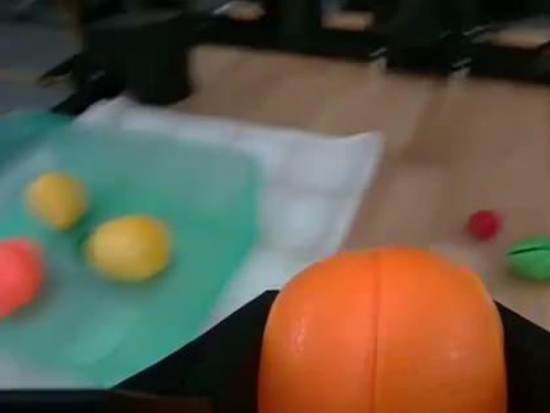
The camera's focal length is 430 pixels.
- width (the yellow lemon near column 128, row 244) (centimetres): 5.6
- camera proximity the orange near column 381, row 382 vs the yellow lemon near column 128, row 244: orange
